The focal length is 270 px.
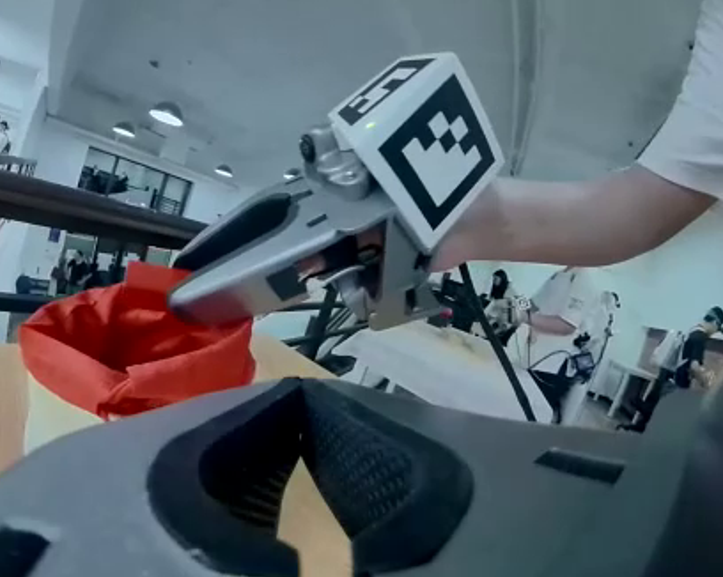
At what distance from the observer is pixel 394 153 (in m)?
0.099

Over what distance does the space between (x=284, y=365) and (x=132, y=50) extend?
4854 mm

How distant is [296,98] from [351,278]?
461.2cm

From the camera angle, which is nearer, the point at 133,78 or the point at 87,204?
the point at 87,204

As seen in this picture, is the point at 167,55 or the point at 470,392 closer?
the point at 470,392

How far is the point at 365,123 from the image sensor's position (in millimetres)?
99

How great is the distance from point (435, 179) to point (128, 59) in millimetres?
5255

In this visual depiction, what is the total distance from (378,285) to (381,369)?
1.055 m

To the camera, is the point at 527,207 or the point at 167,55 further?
the point at 167,55

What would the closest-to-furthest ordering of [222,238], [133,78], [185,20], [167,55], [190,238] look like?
[222,238], [190,238], [185,20], [167,55], [133,78]

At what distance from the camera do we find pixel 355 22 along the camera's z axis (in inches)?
79.03

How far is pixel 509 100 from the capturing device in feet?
9.084

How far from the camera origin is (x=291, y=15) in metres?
1.898

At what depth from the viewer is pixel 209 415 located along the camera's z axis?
7.3 centimetres

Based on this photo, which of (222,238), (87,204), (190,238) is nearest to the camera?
(222,238)

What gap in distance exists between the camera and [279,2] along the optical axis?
1717mm

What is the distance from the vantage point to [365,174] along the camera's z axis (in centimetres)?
11.9

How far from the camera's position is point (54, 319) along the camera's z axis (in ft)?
0.379

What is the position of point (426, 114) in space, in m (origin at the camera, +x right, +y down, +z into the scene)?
(0.029, -0.069, 0.096)

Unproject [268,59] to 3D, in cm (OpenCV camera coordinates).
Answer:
(-109.2, -303.4, 260.4)

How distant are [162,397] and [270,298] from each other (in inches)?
2.72

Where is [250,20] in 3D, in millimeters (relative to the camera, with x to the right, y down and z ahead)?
(-1081, -3011, 1921)

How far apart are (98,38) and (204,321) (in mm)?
5060
